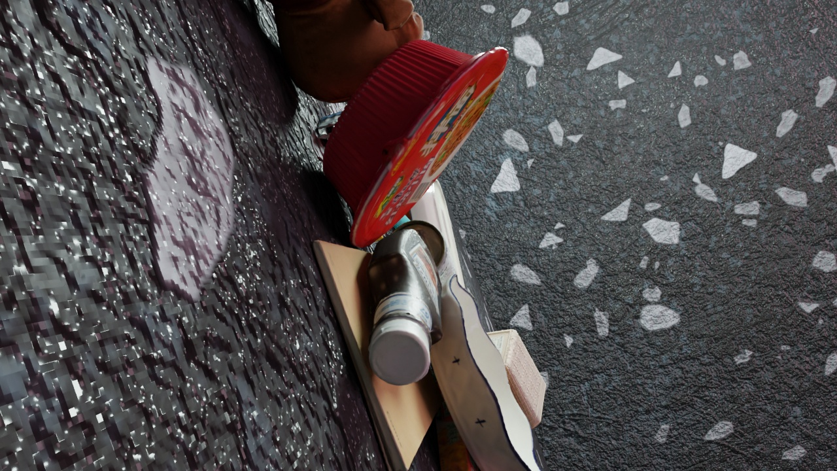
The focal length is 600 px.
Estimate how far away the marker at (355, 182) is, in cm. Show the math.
Edges: (360, 119), (355, 247)
Physical size parallel to the image plane ≈ 11.8 cm
Size in pixels = sqrt((360 - 355)^2 + (247 - 119)^2) = 128 px
Depth = focal length * physical size / size in pixels = 600 * 11.8 / 128 = 55.3 cm
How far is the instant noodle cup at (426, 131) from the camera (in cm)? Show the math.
Edges: (501, 46), (352, 244)
Physical size parallel to the image plane ≈ 19.9 cm
Size in pixels = sqrt((501 - 352)^2 + (244 - 46)^2) = 248 px
Depth = focal length * physical size / size in pixels = 600 * 19.9 / 248 = 48.1 cm
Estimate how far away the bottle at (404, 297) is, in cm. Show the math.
Edges: (405, 228), (404, 385)
Physical size parallel to the image plane ≈ 11.5 cm
Size in pixels = sqrt((405 - 404)^2 + (385 - 228)^2) = 157 px
Depth = focal length * physical size / size in pixels = 600 * 11.5 / 157 = 43.9 cm
